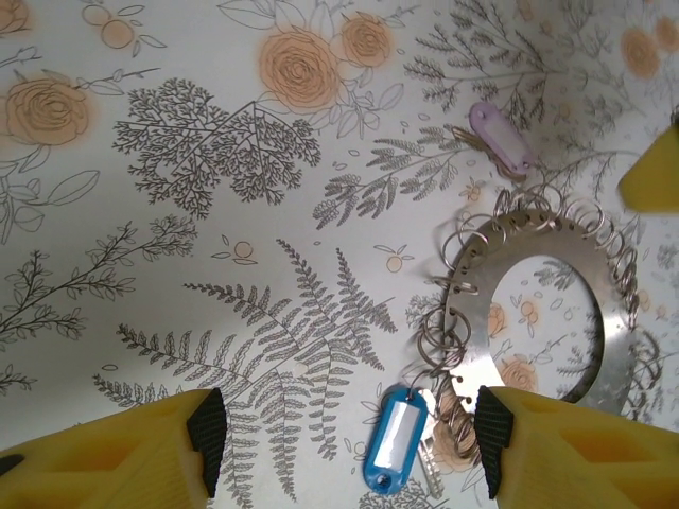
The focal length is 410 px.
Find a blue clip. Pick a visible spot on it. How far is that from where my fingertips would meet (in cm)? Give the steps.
Where the fingertips would meet: pixel (351, 406), depth ≈ 9.4 cm
Blue clip: pixel (393, 437), depth ≈ 19.4 cm
Forward = object depth − fingertip depth = 19.4 − 9.4 = 10.0 cm
Right of the fingertips ≈ 2.2 cm
Down from the fingertips ≈ 5.1 cm
Total distance = √(forward² + right² + down²) = √(10.0² + 2.2² + 5.1²) = 11.4 cm
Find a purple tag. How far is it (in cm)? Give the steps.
Pixel: (501, 139)
Edge pixels: (473, 106), (529, 168)
Size in pixels = √((529 − 473)² + (168 − 106)²) = 84 px
True size ≈ 4.9 cm
Depth = focal length × true size / size in pixels = 410 × 4.9 / 84 = 23.9 cm
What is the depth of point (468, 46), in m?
0.237
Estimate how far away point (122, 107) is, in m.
0.167
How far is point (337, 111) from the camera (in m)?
0.202
